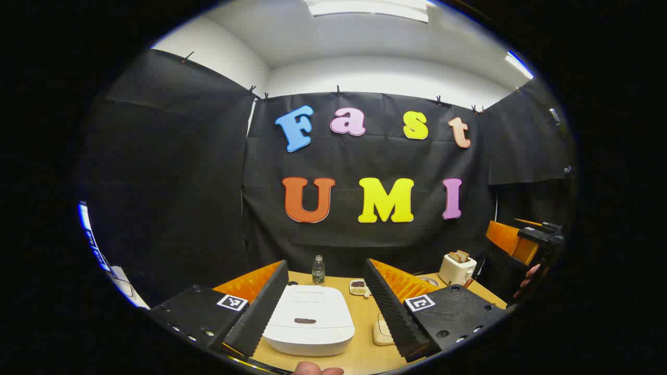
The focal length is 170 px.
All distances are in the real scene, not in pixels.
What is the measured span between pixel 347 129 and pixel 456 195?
822 millimetres

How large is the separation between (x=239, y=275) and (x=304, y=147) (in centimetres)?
102.2

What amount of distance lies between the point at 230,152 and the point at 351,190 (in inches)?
30.13

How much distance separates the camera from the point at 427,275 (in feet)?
2.216

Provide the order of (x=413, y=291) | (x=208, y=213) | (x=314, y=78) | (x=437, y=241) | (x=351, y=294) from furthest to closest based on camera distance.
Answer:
(x=314, y=78)
(x=437, y=241)
(x=208, y=213)
(x=351, y=294)
(x=413, y=291)

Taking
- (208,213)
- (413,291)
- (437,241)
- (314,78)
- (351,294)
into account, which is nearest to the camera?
(413,291)

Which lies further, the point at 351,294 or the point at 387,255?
the point at 387,255

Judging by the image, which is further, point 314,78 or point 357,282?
point 314,78

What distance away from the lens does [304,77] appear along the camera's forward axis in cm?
106.0

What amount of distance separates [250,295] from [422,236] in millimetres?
993

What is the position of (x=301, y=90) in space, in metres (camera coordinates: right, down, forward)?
(-0.230, -0.840, 1.030)

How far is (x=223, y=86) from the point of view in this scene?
25.20 inches

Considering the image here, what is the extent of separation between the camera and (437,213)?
84.0 cm

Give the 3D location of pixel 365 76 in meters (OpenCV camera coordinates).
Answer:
(0.259, -1.028, 1.020)

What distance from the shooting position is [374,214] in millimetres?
918

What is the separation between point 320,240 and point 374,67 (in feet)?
5.208

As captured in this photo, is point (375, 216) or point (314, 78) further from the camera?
point (314, 78)

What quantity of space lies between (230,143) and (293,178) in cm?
46.9

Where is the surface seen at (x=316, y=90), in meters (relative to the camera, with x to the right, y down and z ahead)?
(-0.122, -0.830, 1.022)

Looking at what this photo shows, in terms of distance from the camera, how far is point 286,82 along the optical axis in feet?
3.512

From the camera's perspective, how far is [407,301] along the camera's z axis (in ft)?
0.198

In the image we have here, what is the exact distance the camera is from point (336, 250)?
892 millimetres

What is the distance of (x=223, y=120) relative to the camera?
0.736m
